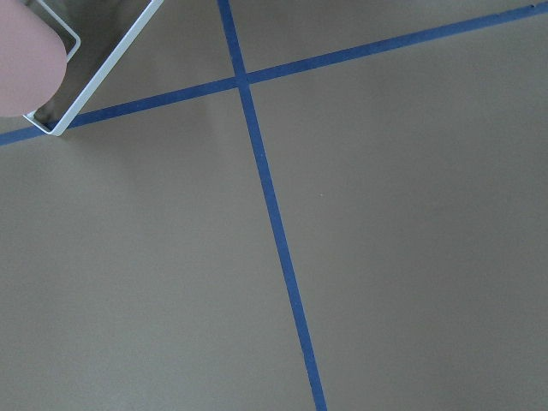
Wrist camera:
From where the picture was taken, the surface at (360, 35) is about 35.4 centimeters away.
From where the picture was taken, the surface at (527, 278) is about 36.7 centimeters away.
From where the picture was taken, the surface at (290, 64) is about 35.4 centimeters away.
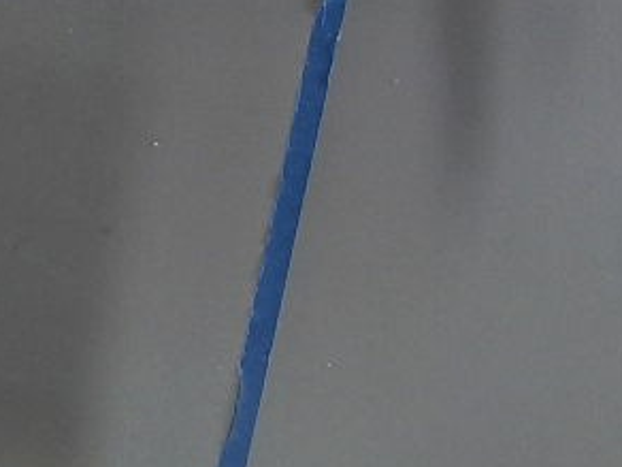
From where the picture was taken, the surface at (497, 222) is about 36.2 centimeters away.
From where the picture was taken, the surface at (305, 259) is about 35.8 centimeters away.
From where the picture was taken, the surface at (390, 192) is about 35.8 centimeters away.
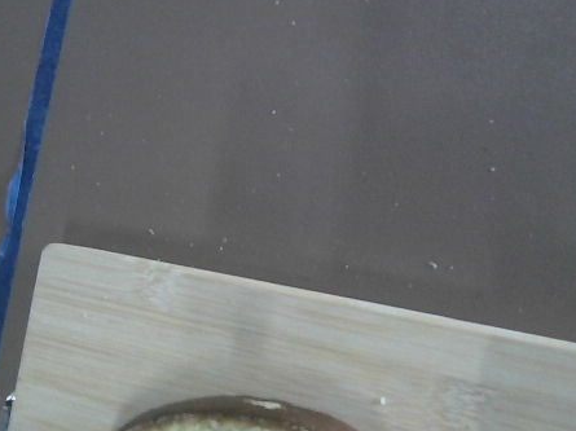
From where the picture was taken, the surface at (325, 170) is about 22.3 centimeters away.
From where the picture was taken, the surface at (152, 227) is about 24.0 centimeters away.
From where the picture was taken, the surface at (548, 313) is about 19.9 centimeters away.
